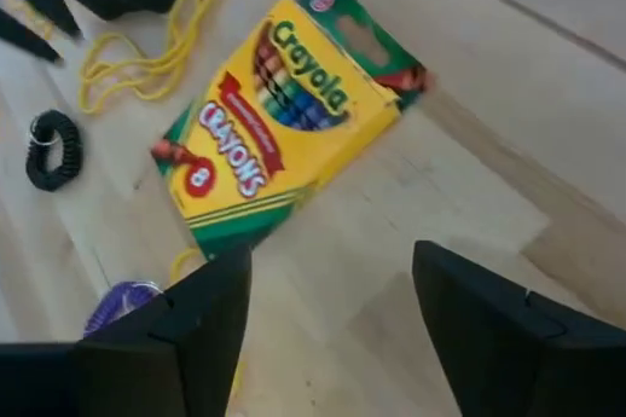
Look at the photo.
For the fingertips to meet the black coil at x=52, y=125, what sideways, vertical and forward/back shift is required? Measure in centimeters.
=> 16.5cm to the left; 1.3cm up; 14.4cm forward.
does the gripper need to shift right to line up with the yellow-and-green crayon box at x=294, y=108
True or false?
=> False.
Does the TCP fall short of the yellow-and-green crayon box at x=294, y=108 after 5cm along its heading? True or false?
=> True.
Self-check: in my camera frame, up or down to aim at the yellow-and-green crayon box at x=294, y=108?
=> Up.
